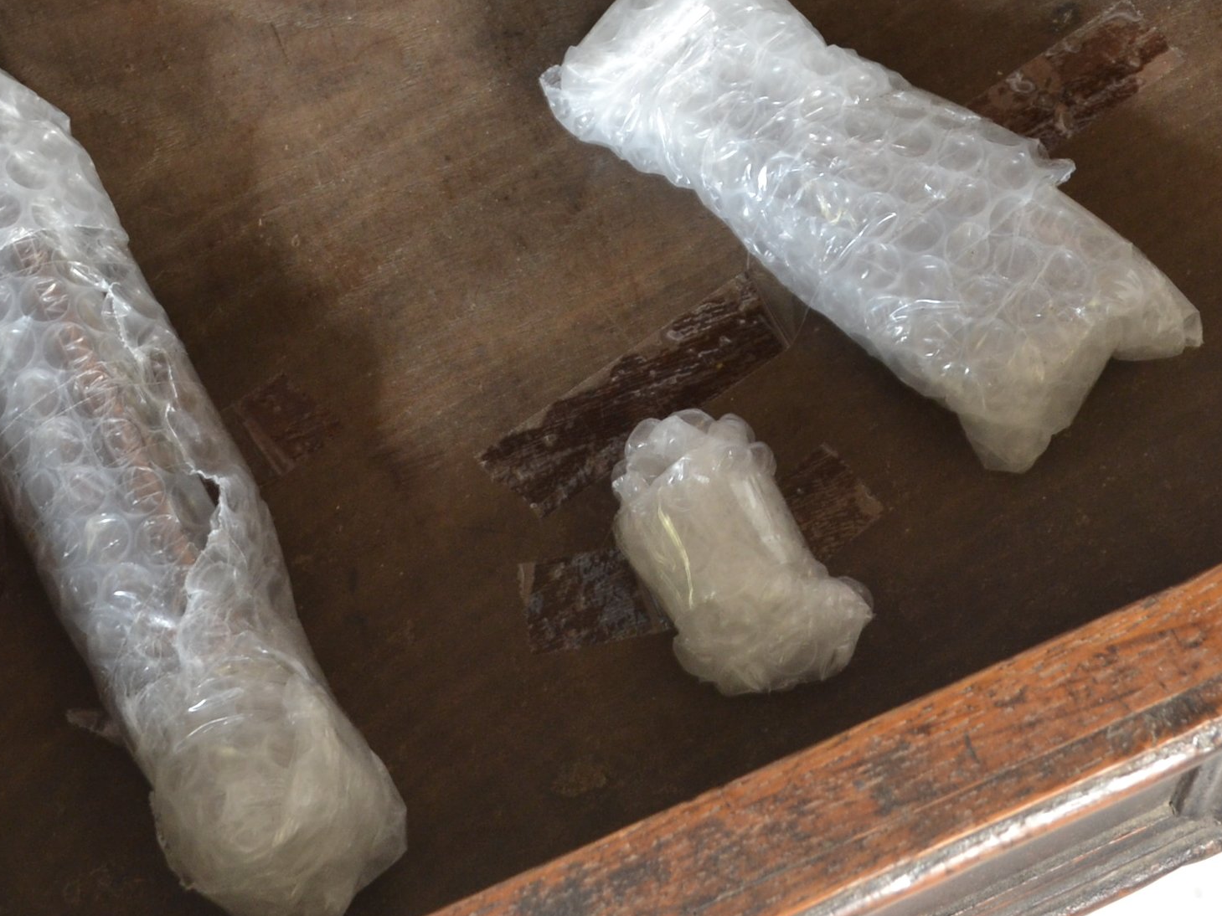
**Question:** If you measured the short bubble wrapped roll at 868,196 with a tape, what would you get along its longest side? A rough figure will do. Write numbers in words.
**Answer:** Eighteen centimetres

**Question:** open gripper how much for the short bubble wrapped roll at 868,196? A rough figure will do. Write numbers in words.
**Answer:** Seven centimetres

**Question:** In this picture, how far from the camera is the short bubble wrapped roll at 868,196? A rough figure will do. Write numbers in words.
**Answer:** Ninety-five centimetres

